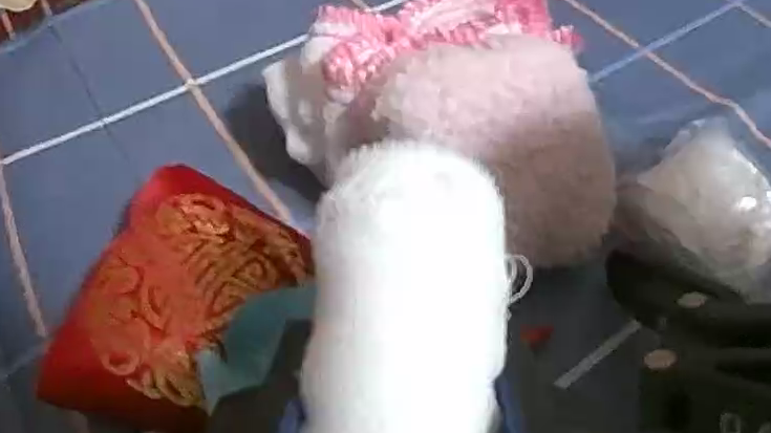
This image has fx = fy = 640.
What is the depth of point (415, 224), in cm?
10.3
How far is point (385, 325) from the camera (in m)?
0.094
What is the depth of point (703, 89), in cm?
26.1
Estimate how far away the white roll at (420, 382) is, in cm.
10.0
